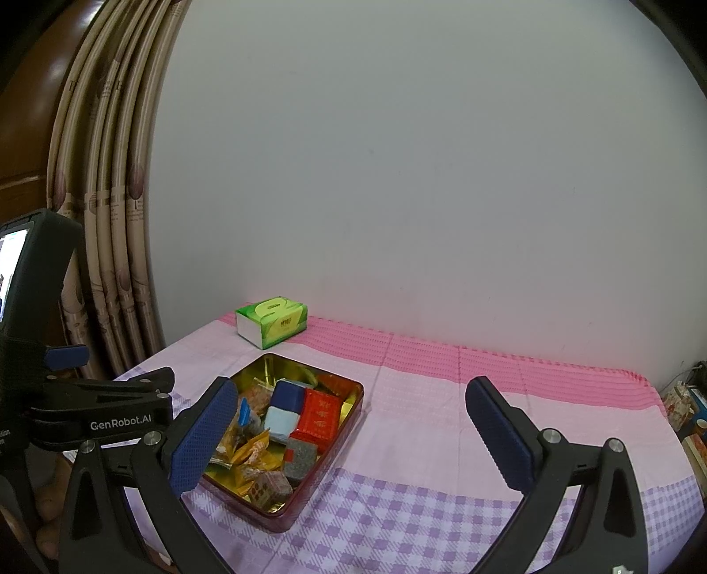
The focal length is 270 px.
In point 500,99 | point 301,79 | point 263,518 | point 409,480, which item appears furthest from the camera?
point 301,79

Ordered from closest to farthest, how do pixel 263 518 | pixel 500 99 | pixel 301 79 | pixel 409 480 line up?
1. pixel 263 518
2. pixel 409 480
3. pixel 500 99
4. pixel 301 79

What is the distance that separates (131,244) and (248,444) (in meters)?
0.937

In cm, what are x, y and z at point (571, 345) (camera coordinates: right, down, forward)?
(53.6, 11.1, 50.5)

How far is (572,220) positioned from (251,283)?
0.823m

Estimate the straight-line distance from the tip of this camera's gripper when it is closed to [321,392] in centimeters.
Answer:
29.0

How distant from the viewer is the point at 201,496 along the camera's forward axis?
0.687ft

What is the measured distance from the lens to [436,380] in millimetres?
472

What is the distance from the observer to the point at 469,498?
0.238 metres

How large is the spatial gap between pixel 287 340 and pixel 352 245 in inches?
10.01

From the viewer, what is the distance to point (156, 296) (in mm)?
902

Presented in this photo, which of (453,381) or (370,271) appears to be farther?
(370,271)

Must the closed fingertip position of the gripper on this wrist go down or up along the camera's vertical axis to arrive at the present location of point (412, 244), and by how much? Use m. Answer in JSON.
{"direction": "up", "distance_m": 0.154}

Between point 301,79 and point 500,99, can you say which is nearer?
point 500,99

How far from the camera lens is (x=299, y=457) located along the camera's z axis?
0.861ft

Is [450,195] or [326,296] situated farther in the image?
[326,296]

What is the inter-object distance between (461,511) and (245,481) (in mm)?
244

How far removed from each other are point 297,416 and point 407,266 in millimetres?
387

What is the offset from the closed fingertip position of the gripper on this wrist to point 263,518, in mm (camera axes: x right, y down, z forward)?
(-84, 166, 53)

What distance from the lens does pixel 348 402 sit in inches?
15.56

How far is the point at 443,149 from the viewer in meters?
0.480

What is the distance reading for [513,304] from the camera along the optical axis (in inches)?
20.98

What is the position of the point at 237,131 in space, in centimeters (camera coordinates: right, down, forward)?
(-31.3, -46.0, 59.2)

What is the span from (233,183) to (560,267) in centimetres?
83.7

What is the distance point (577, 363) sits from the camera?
1.667 ft

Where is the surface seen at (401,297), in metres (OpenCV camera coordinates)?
(0.109, -0.006, 0.609)

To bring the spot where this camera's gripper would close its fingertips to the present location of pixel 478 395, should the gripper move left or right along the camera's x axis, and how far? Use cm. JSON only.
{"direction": "right", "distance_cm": 4.9}
